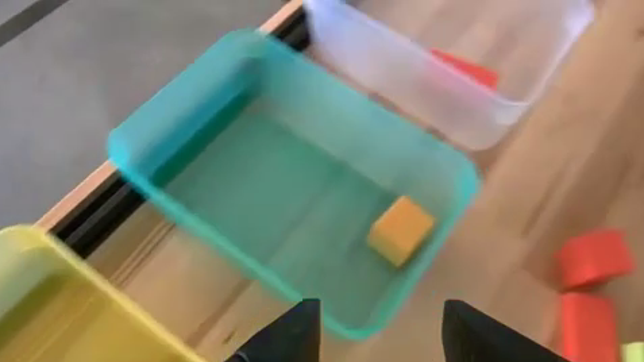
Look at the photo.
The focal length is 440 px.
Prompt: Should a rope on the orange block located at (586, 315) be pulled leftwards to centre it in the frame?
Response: yes

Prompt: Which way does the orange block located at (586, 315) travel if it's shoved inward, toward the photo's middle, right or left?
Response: left

